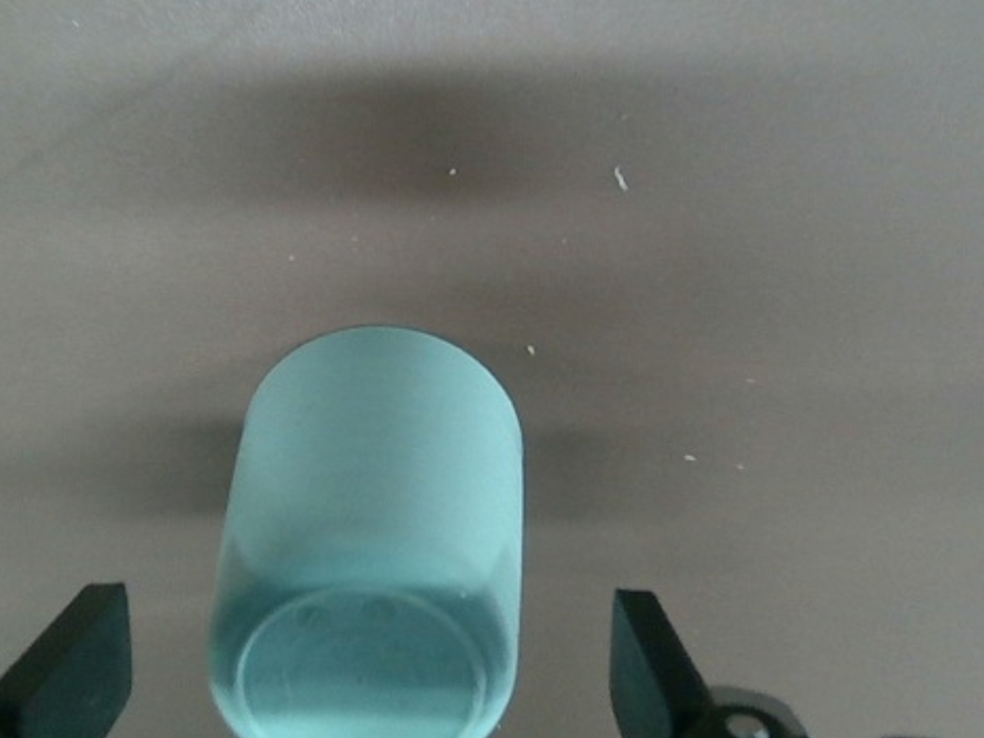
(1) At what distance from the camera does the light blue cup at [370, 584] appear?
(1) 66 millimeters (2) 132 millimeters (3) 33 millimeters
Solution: (2)
